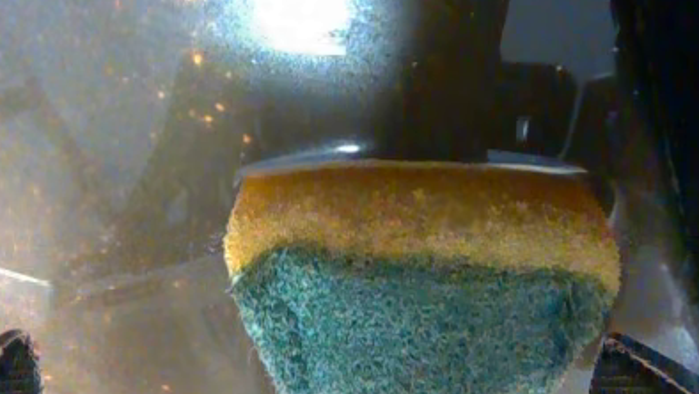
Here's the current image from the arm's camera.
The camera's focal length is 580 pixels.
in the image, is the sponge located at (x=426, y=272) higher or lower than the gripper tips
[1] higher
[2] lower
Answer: 1
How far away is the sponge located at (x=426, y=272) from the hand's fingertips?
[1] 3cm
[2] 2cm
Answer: 1
